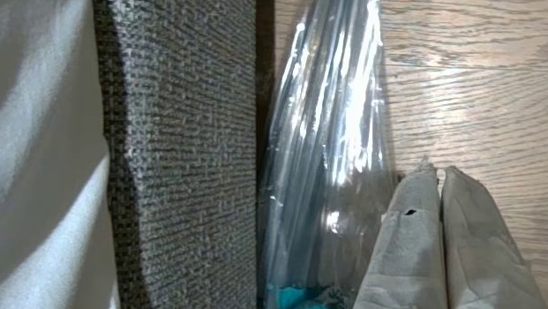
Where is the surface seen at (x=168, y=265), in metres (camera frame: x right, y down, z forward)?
(-0.049, 0.054, 0.283)

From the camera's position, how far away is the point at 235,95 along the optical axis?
0.384m

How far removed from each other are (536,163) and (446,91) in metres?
0.110

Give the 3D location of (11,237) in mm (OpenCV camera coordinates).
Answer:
(-75, 25, 182)

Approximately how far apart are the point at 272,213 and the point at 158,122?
24.0cm

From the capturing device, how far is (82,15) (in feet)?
0.750

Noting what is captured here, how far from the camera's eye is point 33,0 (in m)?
0.197

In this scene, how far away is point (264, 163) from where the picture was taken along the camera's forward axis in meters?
0.516

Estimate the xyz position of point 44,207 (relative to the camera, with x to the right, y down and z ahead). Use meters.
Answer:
(-0.072, 0.018, 0.198)

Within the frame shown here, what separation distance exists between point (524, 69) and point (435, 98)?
87 millimetres

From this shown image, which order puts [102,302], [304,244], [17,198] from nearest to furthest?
1. [17,198]
2. [102,302]
3. [304,244]

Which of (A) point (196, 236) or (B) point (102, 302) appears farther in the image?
(A) point (196, 236)

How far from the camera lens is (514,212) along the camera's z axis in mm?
516

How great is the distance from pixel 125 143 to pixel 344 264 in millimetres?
262

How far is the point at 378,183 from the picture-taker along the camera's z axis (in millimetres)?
502

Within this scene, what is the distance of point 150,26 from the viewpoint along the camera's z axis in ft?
0.860

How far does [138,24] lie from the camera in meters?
0.256

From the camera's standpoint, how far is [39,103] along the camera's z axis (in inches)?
7.66

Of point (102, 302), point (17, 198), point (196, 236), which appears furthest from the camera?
point (196, 236)

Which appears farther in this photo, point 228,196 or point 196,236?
point 228,196

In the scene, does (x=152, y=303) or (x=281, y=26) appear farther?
(x=281, y=26)

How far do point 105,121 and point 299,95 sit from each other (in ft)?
0.903

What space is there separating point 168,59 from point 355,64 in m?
0.260
